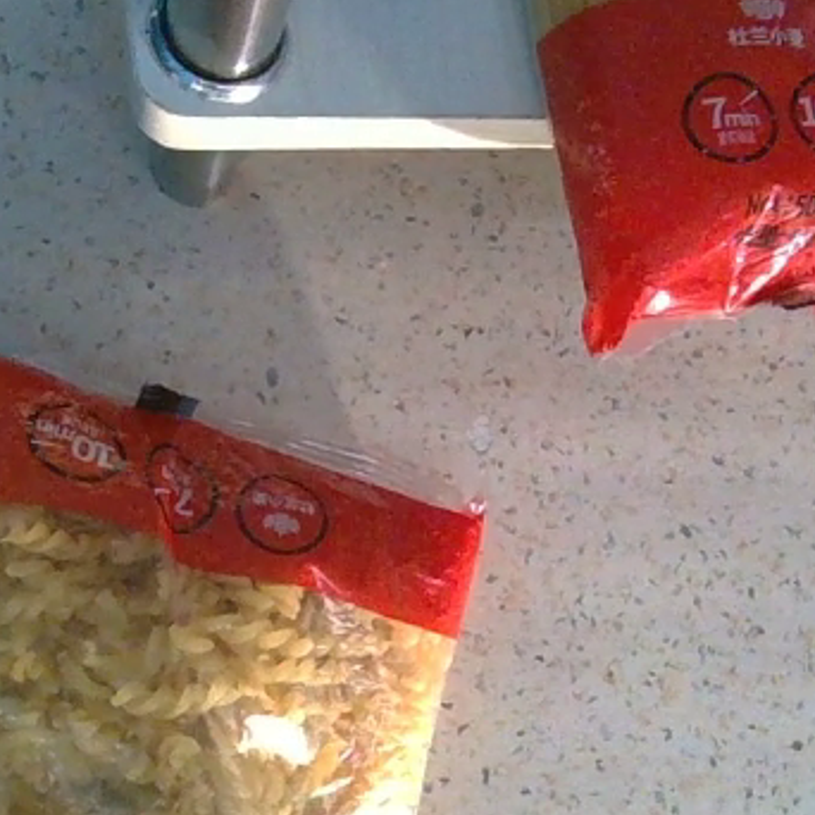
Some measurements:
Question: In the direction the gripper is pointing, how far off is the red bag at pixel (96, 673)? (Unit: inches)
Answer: 3.1 inches

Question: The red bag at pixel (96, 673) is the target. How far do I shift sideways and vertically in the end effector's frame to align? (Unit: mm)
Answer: 56 millimeters to the left; 58 millimeters down

